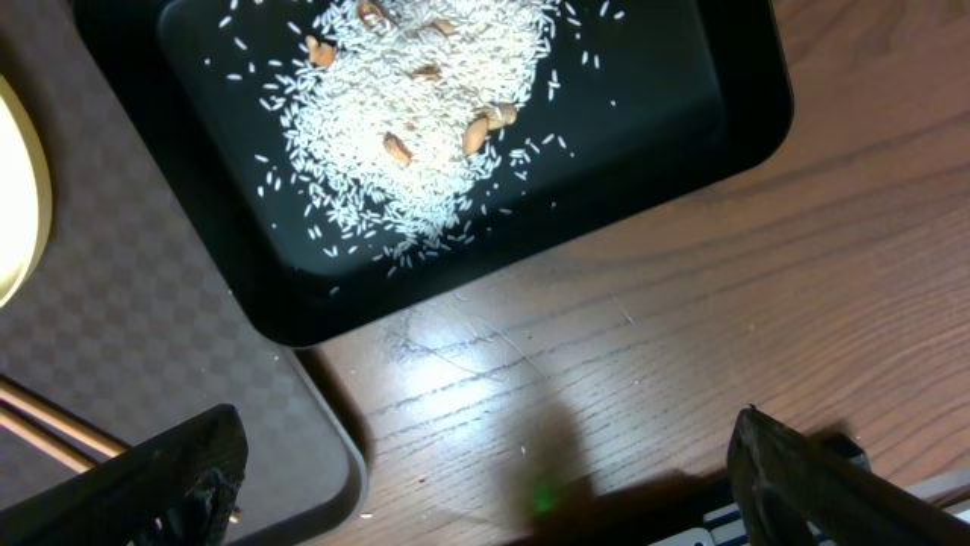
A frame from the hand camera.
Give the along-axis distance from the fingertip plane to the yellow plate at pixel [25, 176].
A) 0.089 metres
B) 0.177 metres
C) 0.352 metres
B)

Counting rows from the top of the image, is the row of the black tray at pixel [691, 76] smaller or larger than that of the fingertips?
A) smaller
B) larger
A)

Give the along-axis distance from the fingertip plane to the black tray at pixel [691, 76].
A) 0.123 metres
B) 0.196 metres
B)

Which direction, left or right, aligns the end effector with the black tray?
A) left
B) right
B)

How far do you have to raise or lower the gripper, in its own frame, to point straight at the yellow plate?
0.011 metres up.

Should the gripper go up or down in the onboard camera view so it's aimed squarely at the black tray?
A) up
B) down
A)

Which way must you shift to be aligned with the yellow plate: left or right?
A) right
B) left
B)

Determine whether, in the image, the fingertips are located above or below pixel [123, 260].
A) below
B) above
A)

